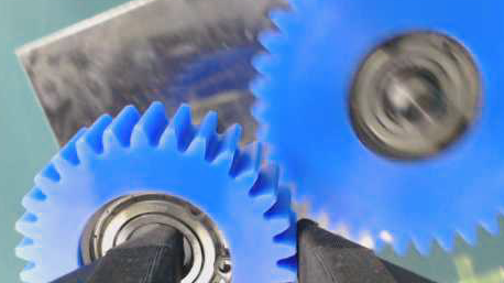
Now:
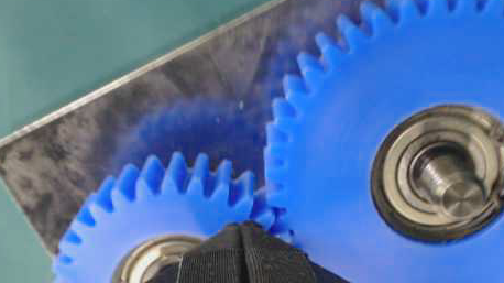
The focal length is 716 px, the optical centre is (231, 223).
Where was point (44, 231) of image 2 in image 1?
[61, 135]
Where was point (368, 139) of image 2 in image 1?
[347, 52]
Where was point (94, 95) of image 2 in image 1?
[121, 9]
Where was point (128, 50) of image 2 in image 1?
out of view
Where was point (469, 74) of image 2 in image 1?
[443, 1]
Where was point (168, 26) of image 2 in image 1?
out of view
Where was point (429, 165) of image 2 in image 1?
[400, 86]
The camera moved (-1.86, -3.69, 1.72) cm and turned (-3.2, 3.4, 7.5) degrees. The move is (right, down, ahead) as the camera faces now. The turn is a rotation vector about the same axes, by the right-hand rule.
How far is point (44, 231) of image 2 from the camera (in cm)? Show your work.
Match in image 1: (61, 135)
Lens distortion: small
Without the rotation = (61, 135) rotated by (3.2, -3.4, -7.5) degrees = (1, 119)
Parallax in y = 119 − 231 = -112 px
Pixels from centre = 119 − 223 = -104 px
Depth = (focal length × move down − pixels from centre × move ahead) / parallax = (716 × (-3.69) − (-104) × 1.72) / (-112) = (-2642.04 − (-178.88)) / (-112) = -2463.16 / (-112) = 22.0 cm
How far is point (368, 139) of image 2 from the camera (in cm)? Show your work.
Match in image 1: (347, 52)
Lens distortion: small
Without the rotation = (347, 52) rotated by (3.2, -3.4, -7.5) degrees = (279, -1)
Parallax in y = -1 − 139 = -140 px
Pixels from centre = -1 − 223 = -224 px
Depth = (focal length × move down − pixels from centre × move ahead) / parallax = (716 × (-3.69) − (-224) × 1.72) / (-140) = (-2642.04 − (-385.28)) / (-140) = -2256.76 / (-140) = 16.1 cm
